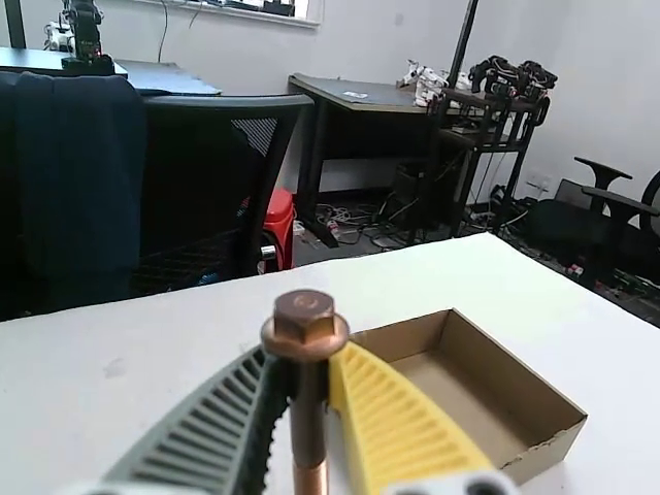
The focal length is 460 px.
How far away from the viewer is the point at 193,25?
83.59 inches

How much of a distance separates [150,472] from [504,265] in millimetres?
710

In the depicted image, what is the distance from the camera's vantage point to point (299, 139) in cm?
248.0

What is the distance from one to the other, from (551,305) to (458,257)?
151mm

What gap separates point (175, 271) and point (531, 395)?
0.57 metres

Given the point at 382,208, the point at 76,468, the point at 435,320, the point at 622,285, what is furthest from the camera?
the point at 382,208

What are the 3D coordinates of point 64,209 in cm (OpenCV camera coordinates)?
(-31.1, -4.7, 54.6)

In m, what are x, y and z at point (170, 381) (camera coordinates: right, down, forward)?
(-0.133, 0.109, 0.387)

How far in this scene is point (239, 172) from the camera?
0.76m

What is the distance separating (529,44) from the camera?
283.2cm

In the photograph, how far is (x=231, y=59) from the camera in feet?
7.35

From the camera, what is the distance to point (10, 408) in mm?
349

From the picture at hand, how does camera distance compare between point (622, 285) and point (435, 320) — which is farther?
point (622, 285)

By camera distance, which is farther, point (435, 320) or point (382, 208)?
point (382, 208)

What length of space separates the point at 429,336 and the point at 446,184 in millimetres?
2144

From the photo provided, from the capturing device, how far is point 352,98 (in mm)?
2183

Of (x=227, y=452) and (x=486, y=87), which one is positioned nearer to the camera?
(x=227, y=452)

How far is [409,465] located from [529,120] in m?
2.52

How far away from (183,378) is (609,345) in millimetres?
500

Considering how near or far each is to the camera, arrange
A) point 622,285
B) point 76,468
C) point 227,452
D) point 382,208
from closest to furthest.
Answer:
point 227,452, point 76,468, point 622,285, point 382,208

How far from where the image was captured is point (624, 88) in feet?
7.98

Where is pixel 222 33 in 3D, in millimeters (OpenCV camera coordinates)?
(-510, -1012, 2188)

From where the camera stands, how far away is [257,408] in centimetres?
9.5
